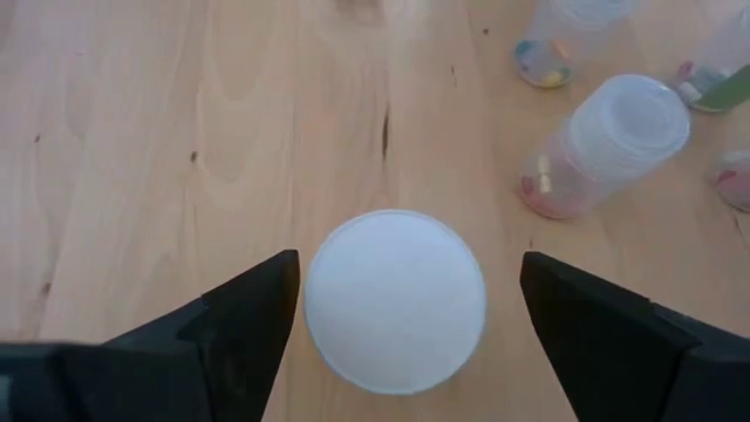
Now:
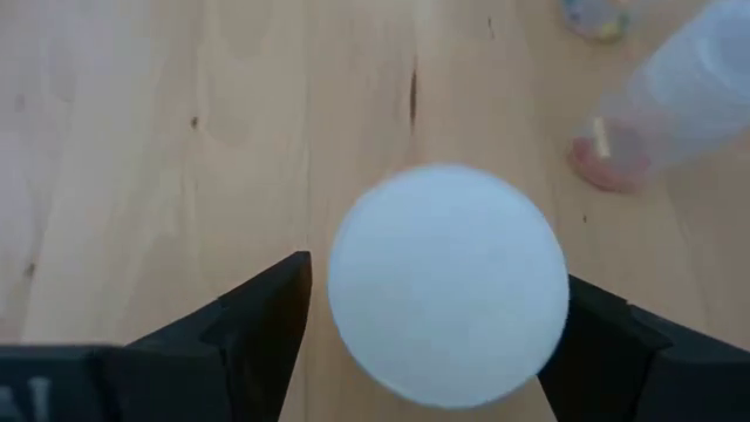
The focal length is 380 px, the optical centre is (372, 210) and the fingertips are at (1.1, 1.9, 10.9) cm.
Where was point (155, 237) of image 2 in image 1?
[158, 255]
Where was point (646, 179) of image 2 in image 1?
[582, 212]
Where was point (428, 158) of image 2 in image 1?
[397, 190]
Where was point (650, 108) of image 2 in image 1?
[576, 156]
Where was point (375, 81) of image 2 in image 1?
[352, 123]
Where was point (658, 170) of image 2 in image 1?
[592, 205]
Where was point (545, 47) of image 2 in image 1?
[499, 94]
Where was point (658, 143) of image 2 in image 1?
[585, 184]
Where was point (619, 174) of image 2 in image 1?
[559, 207]
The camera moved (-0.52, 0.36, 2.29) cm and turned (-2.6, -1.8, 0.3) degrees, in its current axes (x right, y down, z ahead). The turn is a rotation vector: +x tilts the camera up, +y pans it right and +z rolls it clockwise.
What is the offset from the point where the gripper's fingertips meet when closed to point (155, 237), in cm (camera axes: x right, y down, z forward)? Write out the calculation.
Same point in image 1: (158, 255)
Lens distortion: small
With the camera's turn undone = (158, 255) rotated by (2.6, 1.8, -0.3) degrees = (175, 238)
Parallax in x = 175 - 155 = 20 px
Pixels from centre = 175 - 372 = -197 px
Depth = (focal length * move right - pixels from centre * move ahead) / parallax = (380 * (-0.52) - (-197) * 2.29) / 20 = (-197.6 - (-451.13)) / 20 = 253.53 / 20 = 12.7 cm
Right of the camera = (x - centre x) * depth / focal length = (155 - 372) * 12.7 / 380 = -7.3 cm
Down from the camera = (y - centre y) * depth / focal length = (237 - 210) * 12.7 / 380 = 0.9 cm
From the fingertips = (right, down, depth) - fingertips = (-7.3, 0.9, 12.7) - (1.1, 1.9, 10.9) = (-8.4, -1.0, 1.8) cm
Between the fingers? no
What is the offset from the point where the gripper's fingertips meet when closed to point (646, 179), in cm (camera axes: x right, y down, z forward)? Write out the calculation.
Same point in image 1: (582, 212)
Lens distortion: small
With the camera's turn undone = (582, 212) rotated by (2.6, 1.8, -0.3) degrees = (598, 193)
Parallax in x = 598 - 646 = -48 px
Pixels from centre = 598 - 372 = 226 px
Depth = (focal length * move right - pixels from centre * move ahead) / parallax = (380 * (-0.52) - 226 * 2.29) / (-48) = (-197.6 - 517.54) / (-48) = -715.14 / (-48) = 14.9 cm
Right of the camera ~ 10.9 cm
Down from the camera ~ -1.2 cm
From the fingertips = (right, down, depth) - fingertips = (10.9, -1.2, 14.9) - (1.1, 1.9, 10.9) = (9.8, -3.1, 4.0) cm
Between the fingers? no
